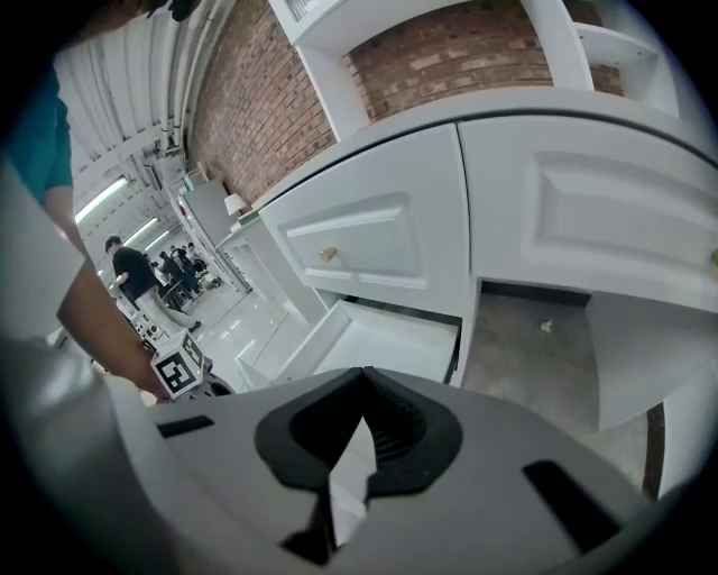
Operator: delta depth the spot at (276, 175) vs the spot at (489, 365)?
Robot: Relative to the camera, the spot at (276, 175) is deeper than the spot at (489, 365) by 57.1 centimetres.
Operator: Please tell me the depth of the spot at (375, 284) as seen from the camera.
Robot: In this image, the depth of the spot at (375, 284) is roughly 27.1 centimetres.
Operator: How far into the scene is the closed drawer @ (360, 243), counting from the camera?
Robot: The closed drawer @ (360, 243) is at a depth of 22.9 centimetres.
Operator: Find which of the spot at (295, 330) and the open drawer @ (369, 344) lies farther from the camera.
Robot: Seen from the camera, of the spot at (295, 330) and the open drawer @ (369, 344) the further one is the spot at (295, 330).
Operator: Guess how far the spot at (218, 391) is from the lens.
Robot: From the viewpoint of this photo, the spot at (218, 391) is 23.3 centimetres away.
